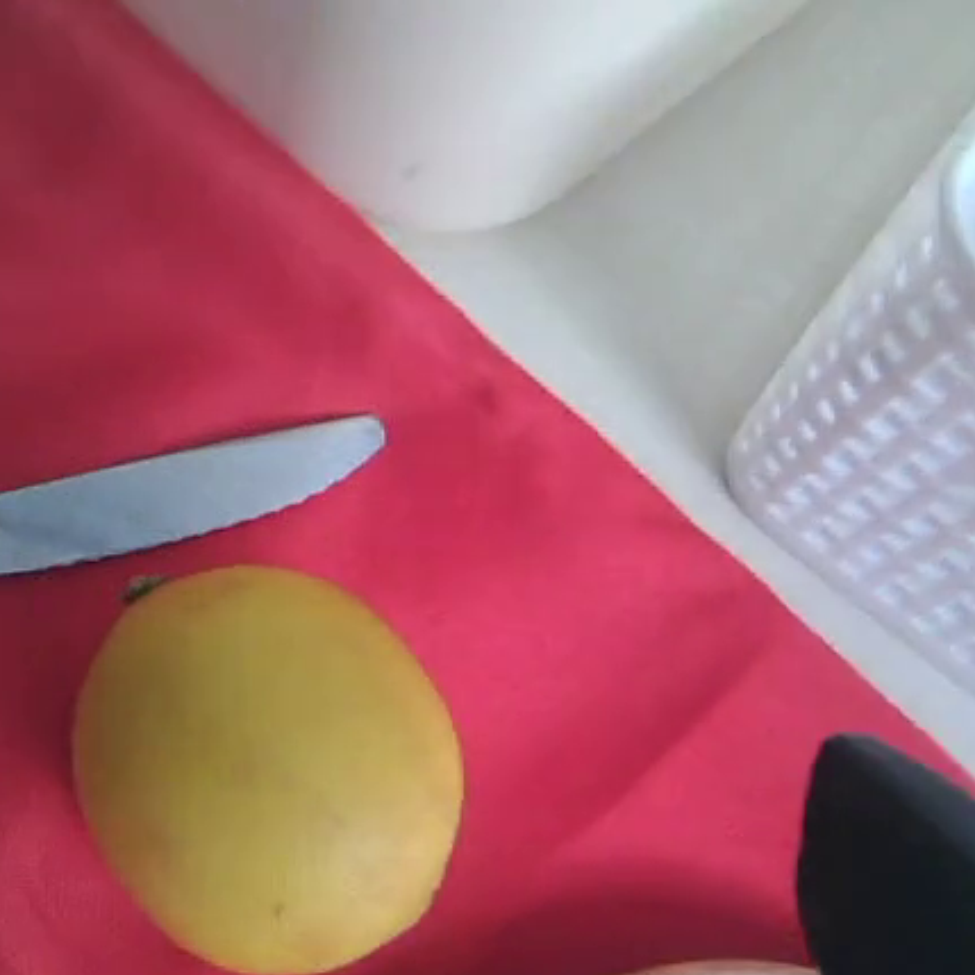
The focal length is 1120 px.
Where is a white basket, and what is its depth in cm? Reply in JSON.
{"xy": [921, 453], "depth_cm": 18.1}
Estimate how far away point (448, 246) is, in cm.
24.7
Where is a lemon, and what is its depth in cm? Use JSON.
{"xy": [271, 751], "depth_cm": 14.6}
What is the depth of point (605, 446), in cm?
22.2
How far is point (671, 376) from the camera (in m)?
0.247
